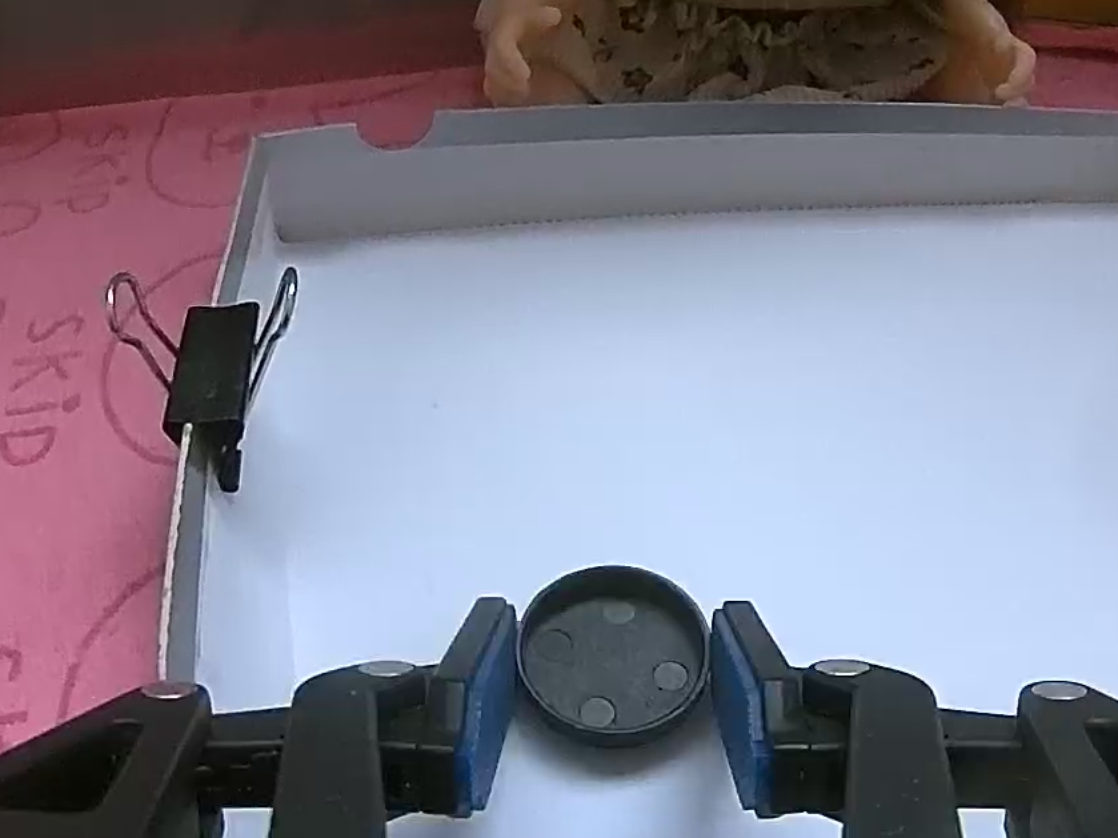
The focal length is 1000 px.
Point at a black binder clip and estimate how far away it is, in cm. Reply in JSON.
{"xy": [221, 355], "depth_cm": 18.0}
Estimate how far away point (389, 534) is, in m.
0.193
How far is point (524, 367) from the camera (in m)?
0.233
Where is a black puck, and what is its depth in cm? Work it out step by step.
Pixel: (613, 649)
Opposite edges: (613, 566), (613, 745)
Span in the image = 745 − 566 = 179 px
True span ≈ 3.1 cm
Distance from the camera = focal length × true span ÷ span in the image = 1000 × 3.1 ÷ 179 = 17.3 cm
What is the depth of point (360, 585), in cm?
18.3
